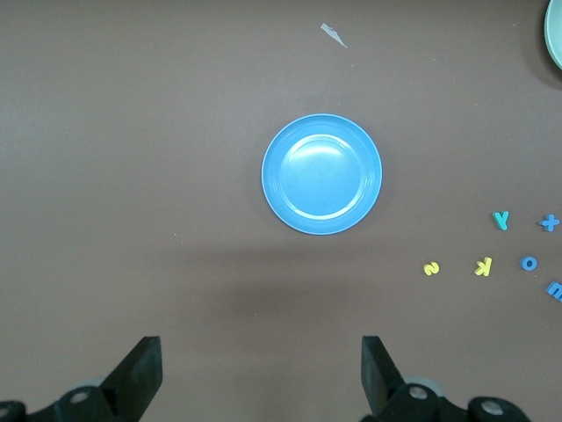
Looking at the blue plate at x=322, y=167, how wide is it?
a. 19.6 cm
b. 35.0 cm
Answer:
a
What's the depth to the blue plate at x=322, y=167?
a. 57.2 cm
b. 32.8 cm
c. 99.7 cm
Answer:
a
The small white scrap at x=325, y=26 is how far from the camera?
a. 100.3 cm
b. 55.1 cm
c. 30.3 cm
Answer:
b
